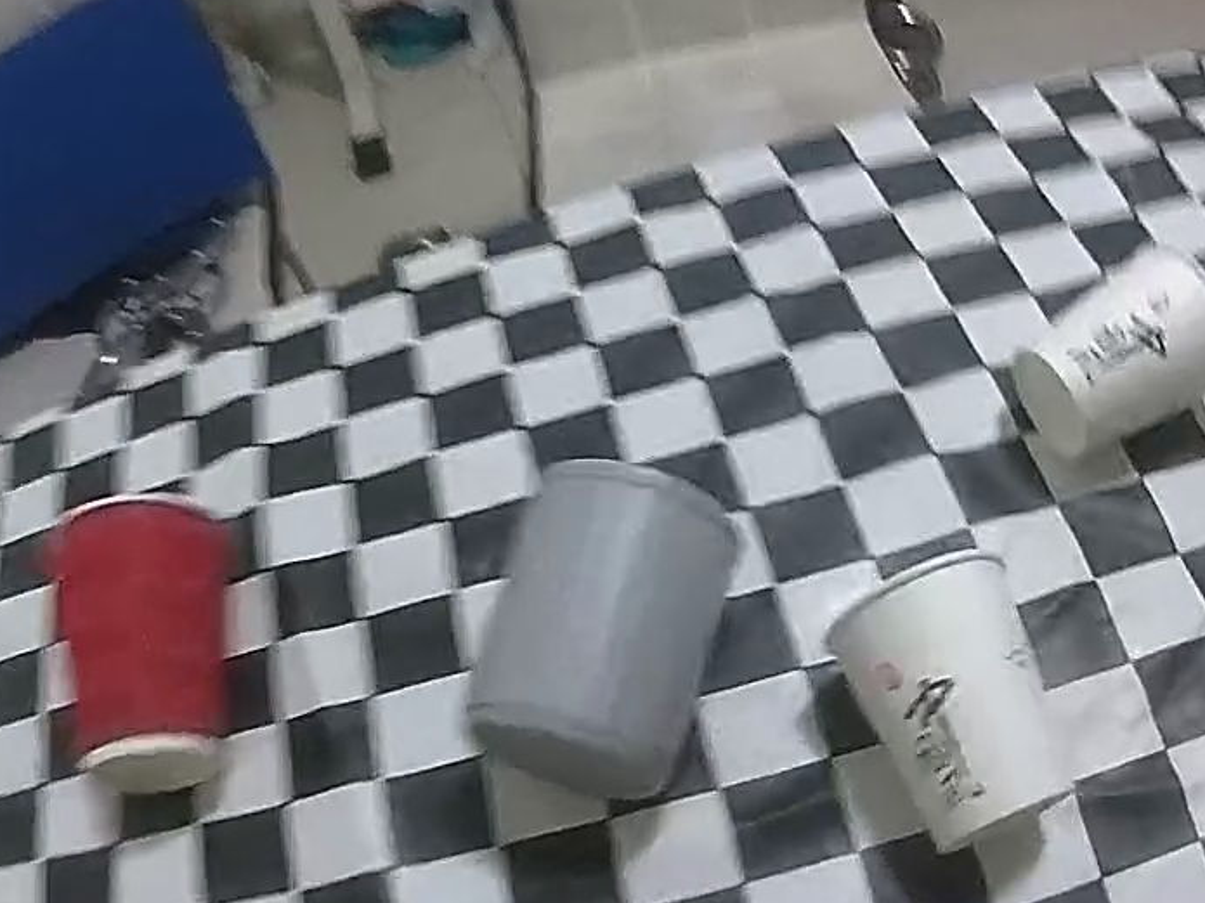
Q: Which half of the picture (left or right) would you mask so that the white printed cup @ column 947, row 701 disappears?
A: right
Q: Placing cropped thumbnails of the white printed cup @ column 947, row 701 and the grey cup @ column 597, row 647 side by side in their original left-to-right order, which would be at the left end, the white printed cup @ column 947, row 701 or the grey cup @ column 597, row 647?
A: the grey cup
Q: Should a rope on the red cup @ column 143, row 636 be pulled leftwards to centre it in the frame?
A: no
